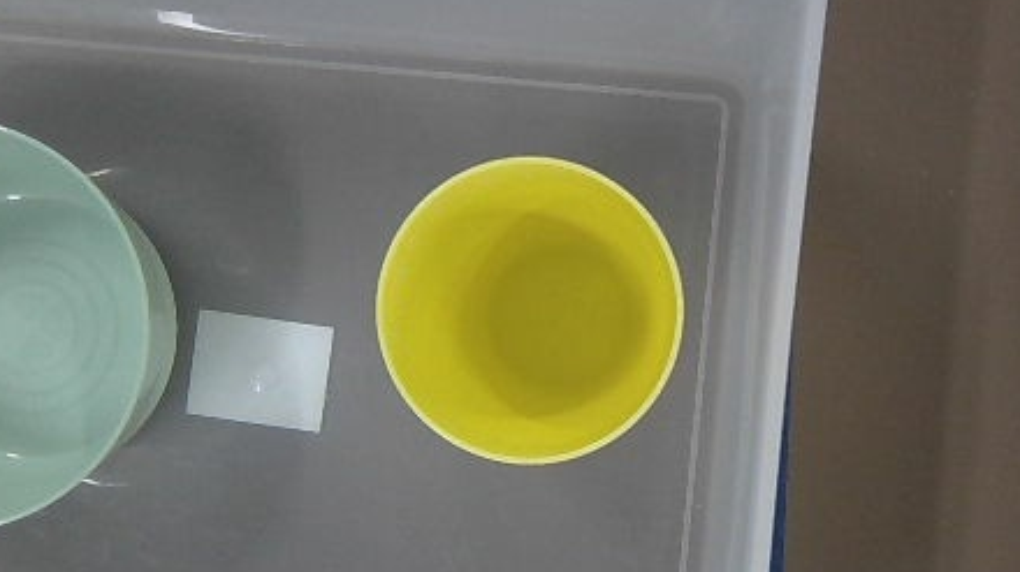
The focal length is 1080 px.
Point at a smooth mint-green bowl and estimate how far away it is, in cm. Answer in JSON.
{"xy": [31, 292], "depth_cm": 35.3}
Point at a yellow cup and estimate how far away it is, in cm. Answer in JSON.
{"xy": [532, 288], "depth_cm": 34.7}
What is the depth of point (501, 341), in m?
0.346
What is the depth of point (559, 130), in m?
0.350
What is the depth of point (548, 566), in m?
0.352
